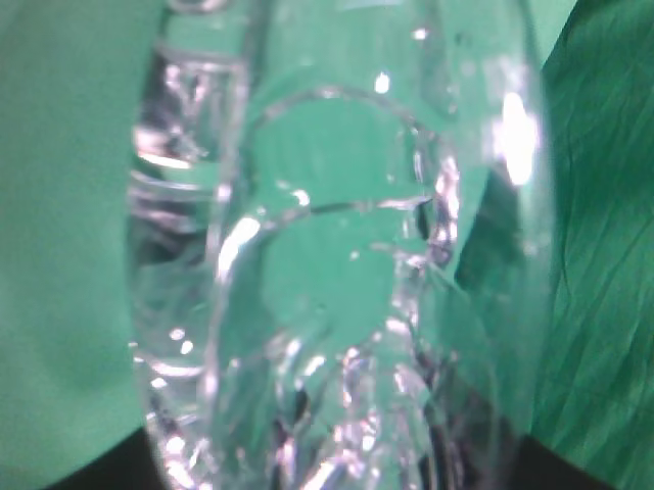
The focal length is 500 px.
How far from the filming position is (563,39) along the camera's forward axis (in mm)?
470

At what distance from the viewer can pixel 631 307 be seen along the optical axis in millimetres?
377

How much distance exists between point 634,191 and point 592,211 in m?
0.034

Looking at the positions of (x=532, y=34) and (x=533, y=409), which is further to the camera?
(x=532, y=34)

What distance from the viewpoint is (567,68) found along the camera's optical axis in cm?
45.9

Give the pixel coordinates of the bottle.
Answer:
(337, 255)

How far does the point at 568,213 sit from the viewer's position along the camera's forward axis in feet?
1.355

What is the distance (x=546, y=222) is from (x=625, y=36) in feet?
0.626

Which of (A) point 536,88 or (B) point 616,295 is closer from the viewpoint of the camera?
(B) point 616,295

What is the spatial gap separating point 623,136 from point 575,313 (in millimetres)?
155

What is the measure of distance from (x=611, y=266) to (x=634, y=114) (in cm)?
13.4

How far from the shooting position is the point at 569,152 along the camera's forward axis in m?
0.431

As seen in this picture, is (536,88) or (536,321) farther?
(536,88)

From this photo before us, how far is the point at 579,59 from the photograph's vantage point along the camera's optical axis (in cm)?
45.7

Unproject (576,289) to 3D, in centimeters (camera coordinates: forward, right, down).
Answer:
(39.4, 19.3, 4.9)

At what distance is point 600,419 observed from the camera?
14.23 inches

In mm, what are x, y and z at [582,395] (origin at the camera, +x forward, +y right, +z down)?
(370, 186, 123)

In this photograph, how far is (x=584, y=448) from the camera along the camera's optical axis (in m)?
0.359
